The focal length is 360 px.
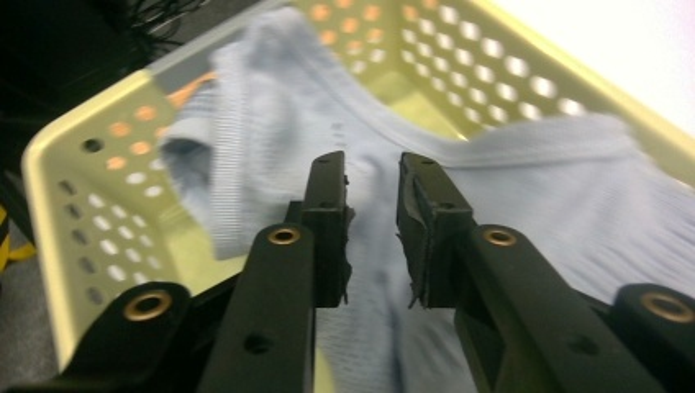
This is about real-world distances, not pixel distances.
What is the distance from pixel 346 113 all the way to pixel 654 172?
12.6 cm

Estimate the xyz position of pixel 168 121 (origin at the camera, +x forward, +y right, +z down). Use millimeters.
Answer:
(191, -97, -40)

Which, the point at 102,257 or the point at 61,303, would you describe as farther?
the point at 102,257

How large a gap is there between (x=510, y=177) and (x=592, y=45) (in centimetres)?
16.6

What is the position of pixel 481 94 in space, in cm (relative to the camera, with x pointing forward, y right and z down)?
(18.5, 7.0, -5.4)

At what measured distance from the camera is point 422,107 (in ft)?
0.77

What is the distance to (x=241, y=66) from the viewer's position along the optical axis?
164 mm

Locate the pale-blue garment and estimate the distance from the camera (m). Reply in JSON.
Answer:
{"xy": [523, 179], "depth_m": 0.139}

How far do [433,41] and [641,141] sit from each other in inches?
4.59

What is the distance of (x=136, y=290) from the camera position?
0.07 metres

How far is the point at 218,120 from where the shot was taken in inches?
6.02

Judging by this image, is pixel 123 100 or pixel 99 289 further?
pixel 123 100

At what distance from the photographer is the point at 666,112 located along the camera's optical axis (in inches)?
8.23

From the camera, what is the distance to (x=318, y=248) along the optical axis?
0.09 meters

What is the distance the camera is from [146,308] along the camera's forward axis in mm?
63

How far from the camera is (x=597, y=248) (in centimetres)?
11.6

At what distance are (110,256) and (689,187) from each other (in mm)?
222

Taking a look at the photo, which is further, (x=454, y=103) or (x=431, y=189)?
(x=454, y=103)
